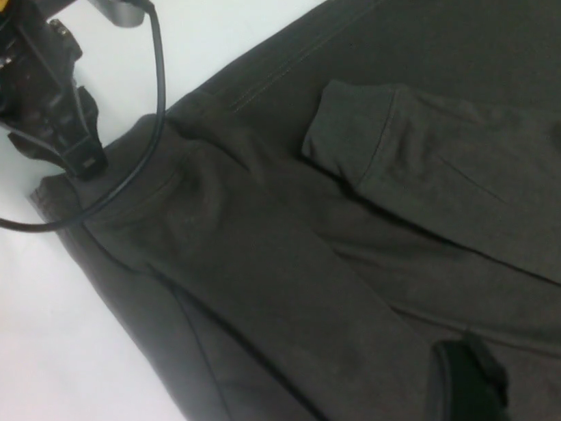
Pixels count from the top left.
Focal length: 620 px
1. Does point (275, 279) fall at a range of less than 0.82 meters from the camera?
Yes
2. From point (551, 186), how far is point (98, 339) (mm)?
344
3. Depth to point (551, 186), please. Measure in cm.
46.0
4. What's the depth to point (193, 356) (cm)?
41.1
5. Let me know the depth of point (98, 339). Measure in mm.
421
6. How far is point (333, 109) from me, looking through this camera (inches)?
19.4
